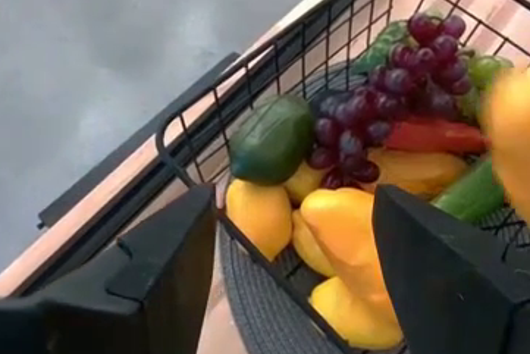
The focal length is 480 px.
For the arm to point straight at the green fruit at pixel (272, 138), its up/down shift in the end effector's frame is 0.07 metres down.
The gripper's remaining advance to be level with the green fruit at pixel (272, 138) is 0.22 metres.
